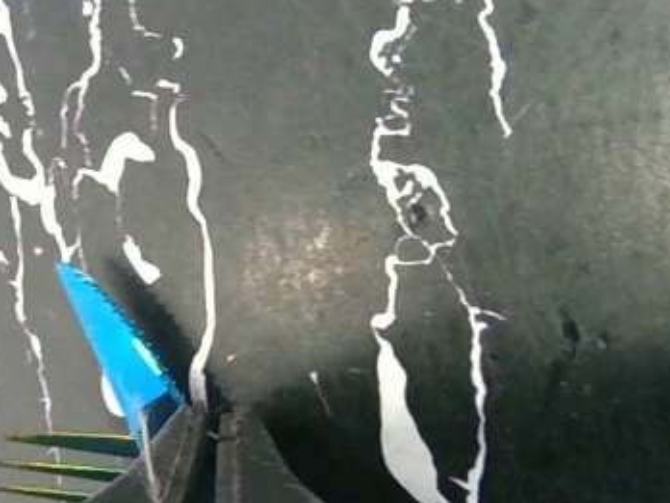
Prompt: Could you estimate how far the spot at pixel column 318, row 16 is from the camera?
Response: 13.5 cm

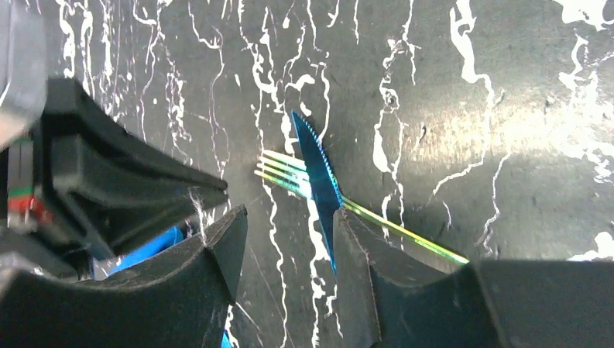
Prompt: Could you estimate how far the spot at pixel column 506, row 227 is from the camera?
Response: 18.8 cm

